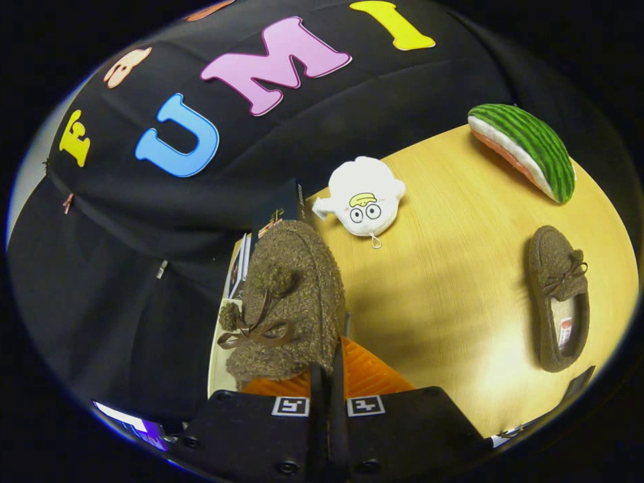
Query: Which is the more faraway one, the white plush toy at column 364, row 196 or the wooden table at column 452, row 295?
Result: The white plush toy.
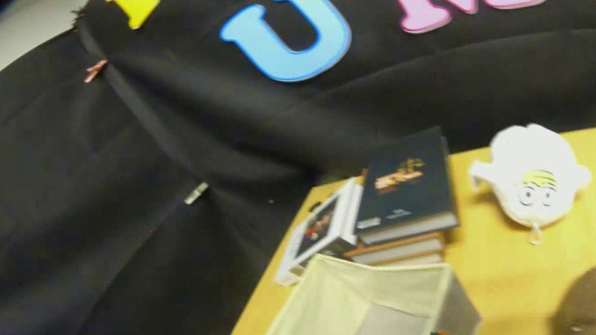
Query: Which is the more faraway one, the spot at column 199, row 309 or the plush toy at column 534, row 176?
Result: The spot at column 199, row 309.
